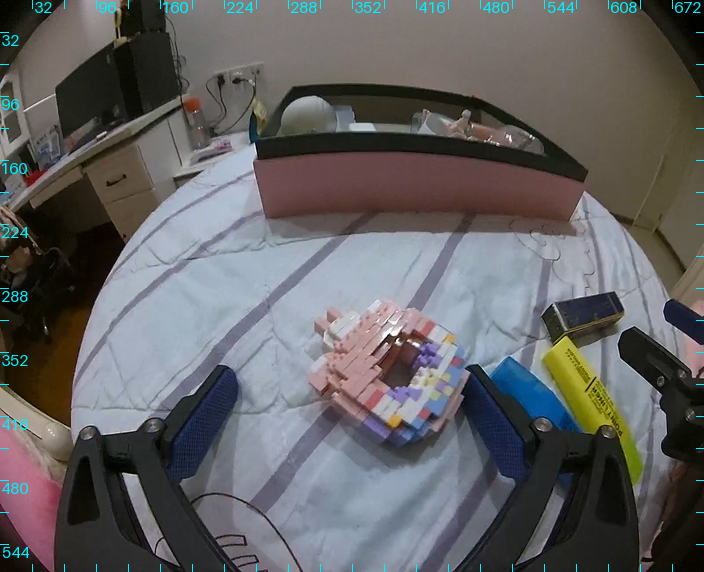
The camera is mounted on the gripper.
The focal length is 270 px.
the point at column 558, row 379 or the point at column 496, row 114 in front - the point at column 558, row 379
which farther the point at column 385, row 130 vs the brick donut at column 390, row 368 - the point at column 385, row 130
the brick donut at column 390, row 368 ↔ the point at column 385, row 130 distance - 31cm
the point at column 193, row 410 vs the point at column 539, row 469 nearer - the point at column 539, row 469
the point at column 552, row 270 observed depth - 15cm
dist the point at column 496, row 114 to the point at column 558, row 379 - 35cm
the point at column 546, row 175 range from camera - 16cm
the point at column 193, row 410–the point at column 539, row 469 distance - 10cm
